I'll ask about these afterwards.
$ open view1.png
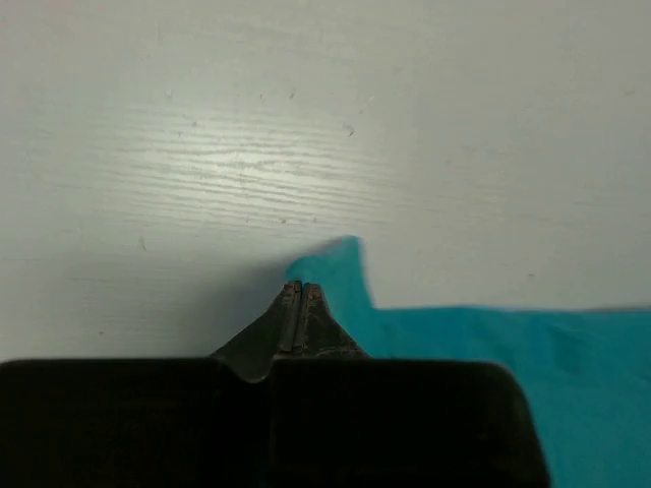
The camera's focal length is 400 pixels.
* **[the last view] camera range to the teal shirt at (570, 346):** 27 centimetres
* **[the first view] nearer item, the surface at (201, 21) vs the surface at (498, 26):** the surface at (201, 21)
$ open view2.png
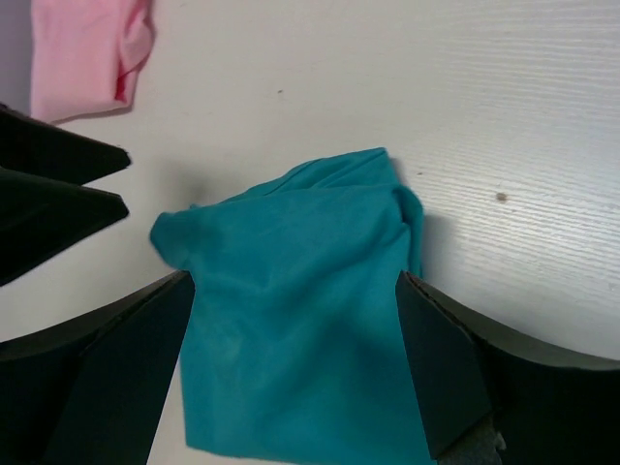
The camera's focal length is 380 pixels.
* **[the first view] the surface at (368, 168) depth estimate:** 25 centimetres
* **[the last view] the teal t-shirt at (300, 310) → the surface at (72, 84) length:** 45 centimetres
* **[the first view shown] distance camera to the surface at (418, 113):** 26 centimetres
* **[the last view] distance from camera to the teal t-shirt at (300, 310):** 24 centimetres
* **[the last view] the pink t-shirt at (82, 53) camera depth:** 47 centimetres
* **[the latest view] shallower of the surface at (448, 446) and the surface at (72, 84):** the surface at (448, 446)
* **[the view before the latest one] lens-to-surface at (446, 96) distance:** 26 centimetres
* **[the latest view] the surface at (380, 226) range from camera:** 22 centimetres
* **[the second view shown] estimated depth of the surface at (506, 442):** 7 centimetres
